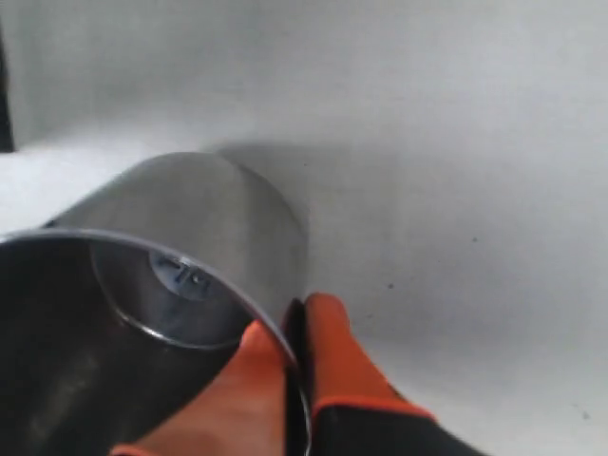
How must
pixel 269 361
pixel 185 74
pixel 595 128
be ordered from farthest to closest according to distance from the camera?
1. pixel 185 74
2. pixel 595 128
3. pixel 269 361

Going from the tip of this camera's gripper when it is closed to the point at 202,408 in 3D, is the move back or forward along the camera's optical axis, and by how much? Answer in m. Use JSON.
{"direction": "back", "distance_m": 0.051}

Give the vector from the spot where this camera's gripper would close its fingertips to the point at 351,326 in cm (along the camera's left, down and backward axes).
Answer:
(-1.8, 1.1, -5.1)

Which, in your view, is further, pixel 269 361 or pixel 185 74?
pixel 185 74

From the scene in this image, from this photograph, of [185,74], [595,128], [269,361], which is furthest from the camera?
[185,74]

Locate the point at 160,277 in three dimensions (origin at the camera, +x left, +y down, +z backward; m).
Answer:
(0.048, 0.023, -0.158)

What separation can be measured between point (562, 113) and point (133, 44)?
142 mm

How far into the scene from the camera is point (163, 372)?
0.503ft

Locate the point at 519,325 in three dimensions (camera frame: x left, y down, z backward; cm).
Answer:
(-7.1, 3.8, -15.6)

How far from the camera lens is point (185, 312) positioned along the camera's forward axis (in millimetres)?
160

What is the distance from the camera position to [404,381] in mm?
171

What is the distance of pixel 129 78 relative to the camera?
0.170 m

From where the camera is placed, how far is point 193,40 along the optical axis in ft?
0.529

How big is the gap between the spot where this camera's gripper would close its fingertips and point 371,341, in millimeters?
59

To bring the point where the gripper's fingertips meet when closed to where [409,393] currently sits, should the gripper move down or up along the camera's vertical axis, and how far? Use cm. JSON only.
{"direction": "down", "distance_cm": 3.5}

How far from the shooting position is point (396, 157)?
0.153 m

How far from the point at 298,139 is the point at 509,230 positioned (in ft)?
0.245

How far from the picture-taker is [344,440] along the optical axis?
0.201 feet

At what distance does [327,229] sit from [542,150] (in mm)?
72

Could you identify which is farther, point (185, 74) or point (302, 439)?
point (185, 74)

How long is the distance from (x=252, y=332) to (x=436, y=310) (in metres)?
0.088

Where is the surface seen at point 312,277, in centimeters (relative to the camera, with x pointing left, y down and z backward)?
(-0.3, 2.5, -17.1)

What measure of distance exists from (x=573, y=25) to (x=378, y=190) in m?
0.072

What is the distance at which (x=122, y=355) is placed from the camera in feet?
0.495

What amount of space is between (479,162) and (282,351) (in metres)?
0.094

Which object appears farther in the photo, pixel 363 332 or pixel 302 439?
pixel 363 332

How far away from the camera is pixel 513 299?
15.5cm
